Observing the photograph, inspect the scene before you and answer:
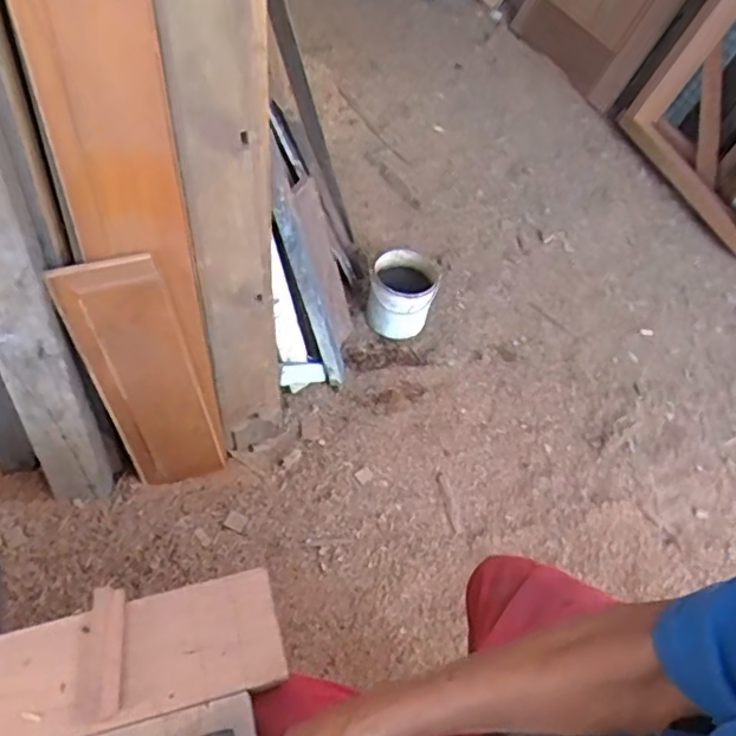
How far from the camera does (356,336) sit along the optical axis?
1.840m

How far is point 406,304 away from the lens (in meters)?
1.792

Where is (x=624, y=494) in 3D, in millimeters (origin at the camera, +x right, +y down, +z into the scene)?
(635, 312, 1648)

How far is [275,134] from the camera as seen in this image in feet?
4.844

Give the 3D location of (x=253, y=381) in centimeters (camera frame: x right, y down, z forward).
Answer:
(-24.9, 3.0, 145.2)

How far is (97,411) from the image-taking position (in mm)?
1321

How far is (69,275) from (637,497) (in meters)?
1.365

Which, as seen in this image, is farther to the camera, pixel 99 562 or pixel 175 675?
pixel 99 562

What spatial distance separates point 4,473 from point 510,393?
4.140ft

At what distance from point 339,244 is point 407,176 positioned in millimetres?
657

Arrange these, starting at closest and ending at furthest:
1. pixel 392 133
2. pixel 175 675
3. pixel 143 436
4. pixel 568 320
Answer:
pixel 175 675 < pixel 143 436 < pixel 568 320 < pixel 392 133

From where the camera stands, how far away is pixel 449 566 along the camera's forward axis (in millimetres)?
1469

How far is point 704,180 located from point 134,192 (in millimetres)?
2225

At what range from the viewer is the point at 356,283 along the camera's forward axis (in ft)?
6.188

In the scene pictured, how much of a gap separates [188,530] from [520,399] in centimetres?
93.0

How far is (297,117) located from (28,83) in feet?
2.323

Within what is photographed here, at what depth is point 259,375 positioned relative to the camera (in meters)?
1.451

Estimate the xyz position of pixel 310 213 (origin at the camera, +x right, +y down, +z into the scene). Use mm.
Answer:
(-133, -359, 1547)

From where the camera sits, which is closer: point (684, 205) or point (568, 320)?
point (568, 320)

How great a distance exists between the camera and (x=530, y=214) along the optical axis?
2273 millimetres

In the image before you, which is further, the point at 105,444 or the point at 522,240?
the point at 522,240

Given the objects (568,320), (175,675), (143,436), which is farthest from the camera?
(568,320)

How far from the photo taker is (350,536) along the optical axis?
58.42 inches
